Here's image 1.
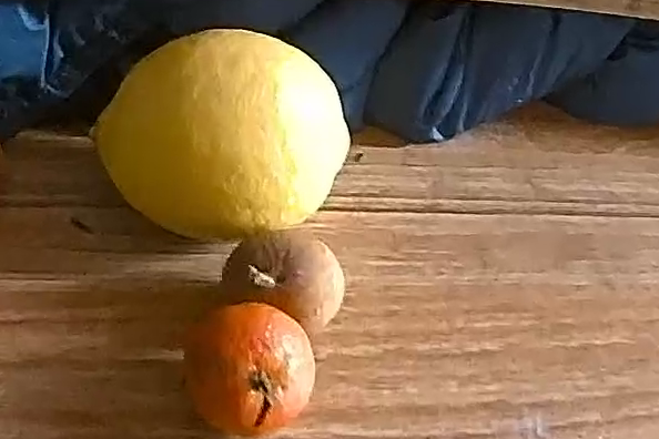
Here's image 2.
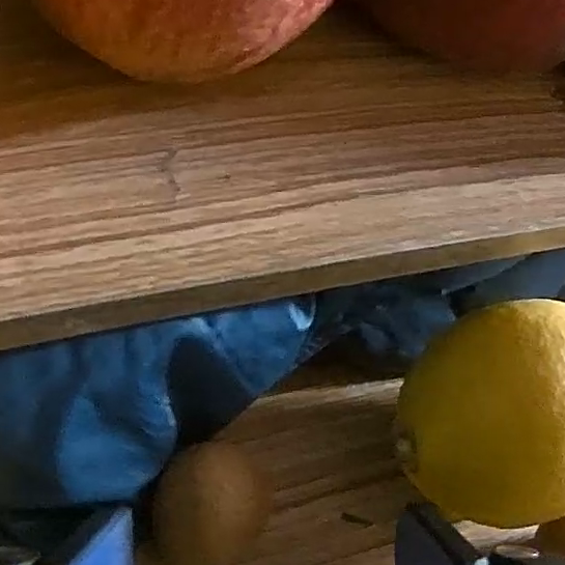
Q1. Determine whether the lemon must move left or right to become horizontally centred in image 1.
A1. right

